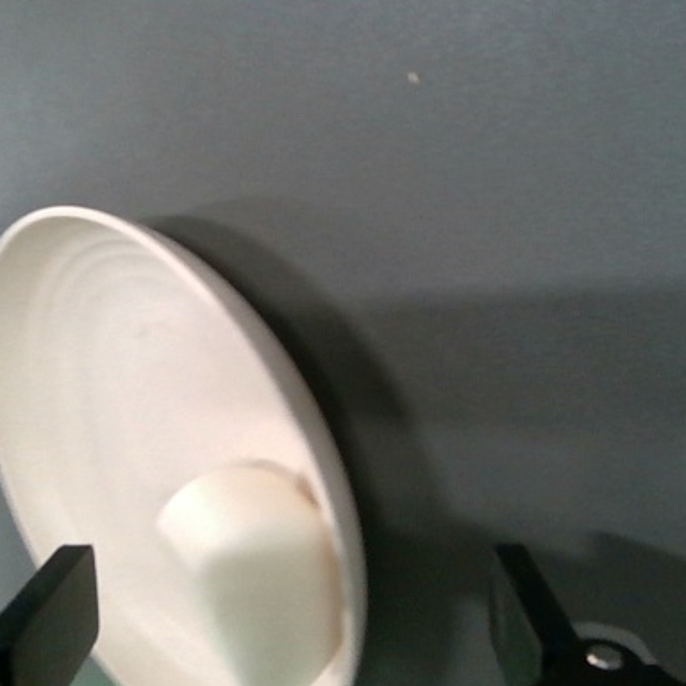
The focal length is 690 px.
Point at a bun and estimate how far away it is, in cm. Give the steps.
Pixel: (258, 585)
Opposite edges: (216, 470), (314, 680)
Span in the image = sqrt((314 - 216)**2 + (680 - 470)**2) = 232 px
Actual span ~ 6.6 cm
Depth = focal length * actual span / span in the image = 690 * 6.6 / 232 = 19.6 cm
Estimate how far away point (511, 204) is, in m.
0.15
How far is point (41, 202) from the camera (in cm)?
26.9
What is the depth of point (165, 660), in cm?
27.7
